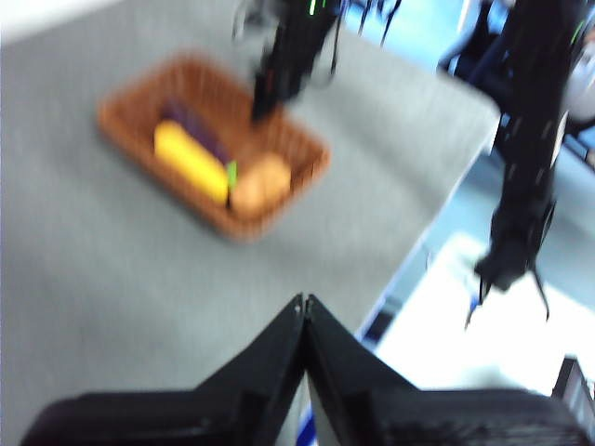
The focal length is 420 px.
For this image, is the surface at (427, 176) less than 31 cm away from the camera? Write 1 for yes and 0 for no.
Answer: 0
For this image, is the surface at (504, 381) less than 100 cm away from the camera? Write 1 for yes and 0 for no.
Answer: 1
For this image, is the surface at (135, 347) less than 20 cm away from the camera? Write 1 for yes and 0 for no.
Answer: 0
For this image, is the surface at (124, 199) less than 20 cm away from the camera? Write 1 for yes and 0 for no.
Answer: 0
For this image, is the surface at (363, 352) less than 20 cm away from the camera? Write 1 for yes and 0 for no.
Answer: 1
